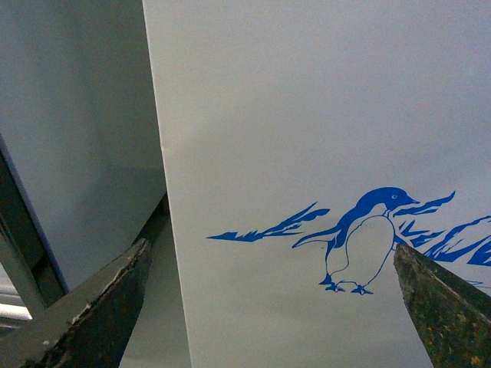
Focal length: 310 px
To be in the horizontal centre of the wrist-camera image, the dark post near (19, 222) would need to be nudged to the right.
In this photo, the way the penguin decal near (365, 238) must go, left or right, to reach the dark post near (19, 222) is left.
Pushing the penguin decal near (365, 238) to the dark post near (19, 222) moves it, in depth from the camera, farther
